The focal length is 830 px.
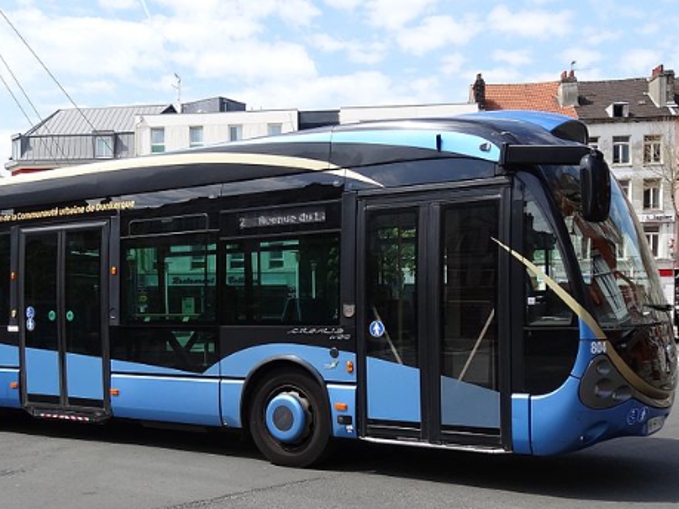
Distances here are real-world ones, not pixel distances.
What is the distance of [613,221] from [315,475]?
11.3 feet

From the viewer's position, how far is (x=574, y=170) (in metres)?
6.75

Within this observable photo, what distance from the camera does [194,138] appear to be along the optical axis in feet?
191

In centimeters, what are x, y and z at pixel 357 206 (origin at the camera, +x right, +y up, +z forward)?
(16, 43, 748)

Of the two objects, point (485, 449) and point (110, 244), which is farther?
point (110, 244)

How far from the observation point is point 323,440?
756 cm

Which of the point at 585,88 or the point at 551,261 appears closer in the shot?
the point at 551,261

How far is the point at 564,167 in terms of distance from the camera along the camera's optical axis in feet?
22.0

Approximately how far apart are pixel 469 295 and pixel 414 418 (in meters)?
1.14

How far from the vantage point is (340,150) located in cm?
769

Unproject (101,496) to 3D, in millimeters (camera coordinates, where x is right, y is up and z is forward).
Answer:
(-1951, -1986, 6943)

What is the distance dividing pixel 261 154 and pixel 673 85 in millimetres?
52920

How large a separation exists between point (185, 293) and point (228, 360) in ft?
2.97

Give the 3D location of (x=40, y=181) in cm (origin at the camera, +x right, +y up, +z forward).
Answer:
(-355, 87, 1010)

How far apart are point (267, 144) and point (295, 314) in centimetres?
174

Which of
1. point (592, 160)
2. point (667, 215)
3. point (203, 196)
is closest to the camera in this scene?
point (592, 160)

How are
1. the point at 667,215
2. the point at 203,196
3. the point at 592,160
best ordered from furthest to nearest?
the point at 667,215
the point at 203,196
the point at 592,160

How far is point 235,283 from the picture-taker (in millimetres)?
8242

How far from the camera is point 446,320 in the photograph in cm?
685

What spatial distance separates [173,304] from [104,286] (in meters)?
1.06

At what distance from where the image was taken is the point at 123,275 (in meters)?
9.14

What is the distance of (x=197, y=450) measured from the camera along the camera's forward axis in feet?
29.8
